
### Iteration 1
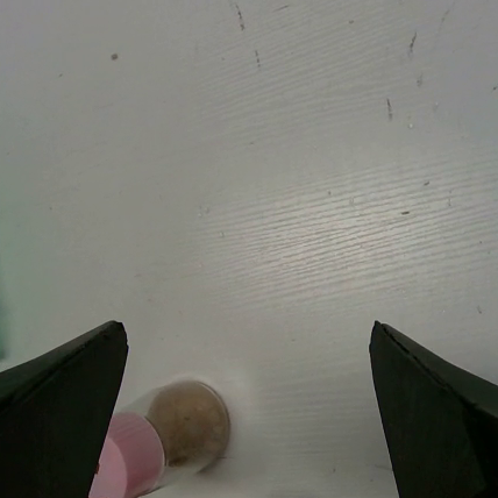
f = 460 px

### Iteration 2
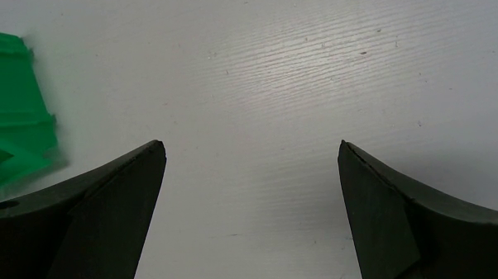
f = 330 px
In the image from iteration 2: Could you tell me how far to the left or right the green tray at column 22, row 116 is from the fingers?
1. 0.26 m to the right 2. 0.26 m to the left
2.
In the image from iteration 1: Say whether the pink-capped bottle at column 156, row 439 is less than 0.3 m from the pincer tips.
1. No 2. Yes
2.
